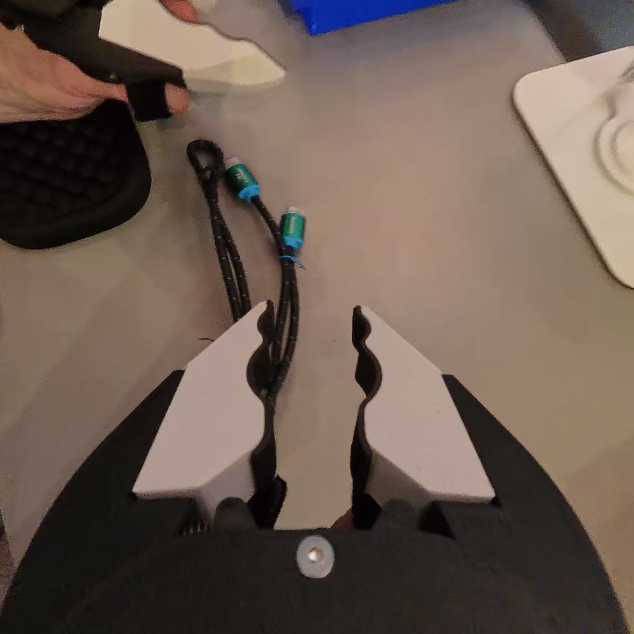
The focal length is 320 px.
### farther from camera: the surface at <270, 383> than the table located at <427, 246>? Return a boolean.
False

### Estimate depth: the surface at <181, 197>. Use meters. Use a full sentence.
The surface at <181, 197> is at a depth of 0.27 metres.

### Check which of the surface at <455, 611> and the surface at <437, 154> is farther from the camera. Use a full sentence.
Looking at the surface at <455, 611> and the surface at <437, 154>, the one further back is the surface at <437, 154>.

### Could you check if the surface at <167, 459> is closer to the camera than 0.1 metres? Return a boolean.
True

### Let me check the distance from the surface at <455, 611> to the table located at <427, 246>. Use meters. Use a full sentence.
Taking depth into account, the surface at <455, 611> and the table located at <427, 246> are 0.26 metres apart.

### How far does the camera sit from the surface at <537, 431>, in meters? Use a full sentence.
In this image, the depth of the surface at <537, 431> is roughly 0.24 metres.

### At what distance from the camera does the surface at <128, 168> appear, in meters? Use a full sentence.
The surface at <128, 168> appears at a camera distance of 0.25 metres.

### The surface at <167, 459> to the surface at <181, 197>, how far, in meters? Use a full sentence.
The distance of the surface at <167, 459> from the surface at <181, 197> is about 0.25 metres.

